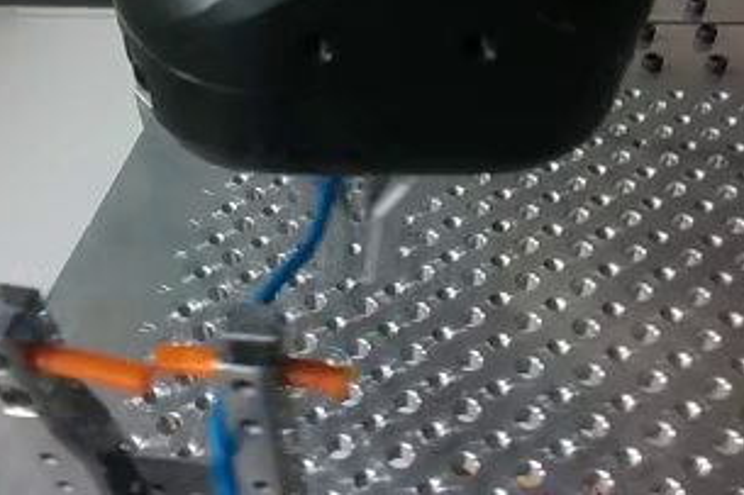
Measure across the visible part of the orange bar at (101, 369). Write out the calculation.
True span ~ 1.4 cm
Opposite edges: (24, 352), (150, 380)
Apparent span = sqrt((150 - 24)**2 + (380 - 352)**2) = 129 px
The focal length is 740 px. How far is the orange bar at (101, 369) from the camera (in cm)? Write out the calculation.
Depth = focal length * true span / apparent span = 740 * 1.4 / 129 = 8.0 cm
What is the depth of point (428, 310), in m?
0.283
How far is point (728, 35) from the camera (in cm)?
39.6
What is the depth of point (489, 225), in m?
0.311
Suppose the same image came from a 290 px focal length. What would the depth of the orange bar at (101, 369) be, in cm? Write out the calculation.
Depth = focal length * true span / apparent span = 290 * 1.4 / 129 = 3.1 cm
